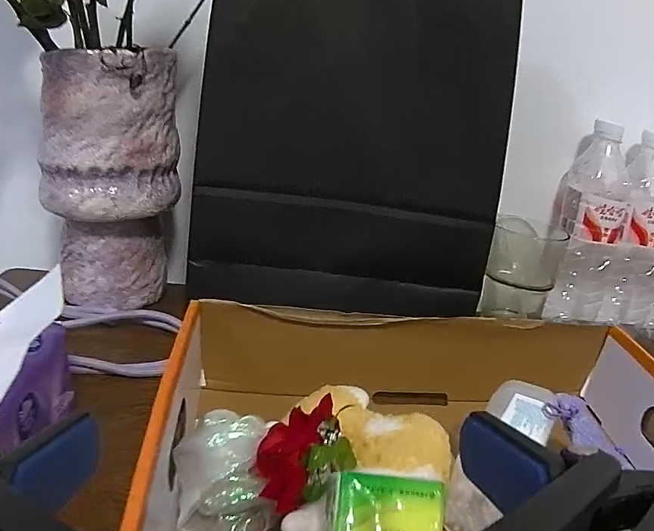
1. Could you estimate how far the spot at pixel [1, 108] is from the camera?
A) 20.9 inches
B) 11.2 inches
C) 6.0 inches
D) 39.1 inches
A
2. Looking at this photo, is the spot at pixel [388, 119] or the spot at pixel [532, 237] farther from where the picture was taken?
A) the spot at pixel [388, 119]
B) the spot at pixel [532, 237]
B
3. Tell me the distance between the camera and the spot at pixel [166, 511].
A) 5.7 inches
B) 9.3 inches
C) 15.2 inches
B
